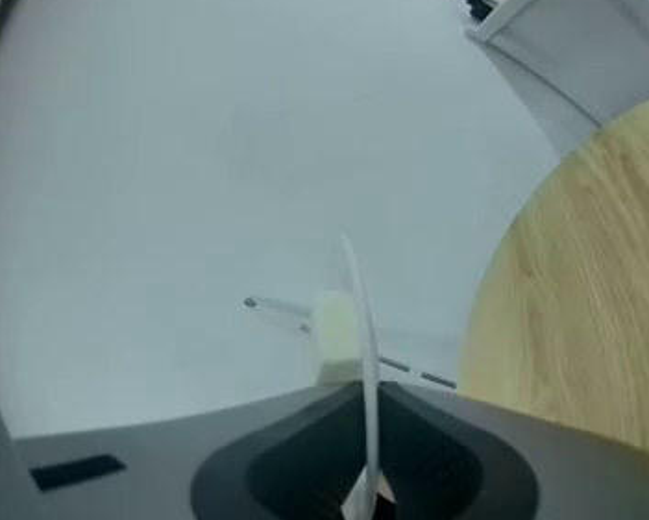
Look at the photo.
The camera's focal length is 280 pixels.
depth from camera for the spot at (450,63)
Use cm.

about 66.2 centimetres

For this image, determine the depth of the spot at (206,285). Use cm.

about 81.8 centimetres

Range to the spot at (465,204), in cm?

about 74.6 centimetres

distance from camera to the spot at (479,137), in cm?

about 70.3 centimetres

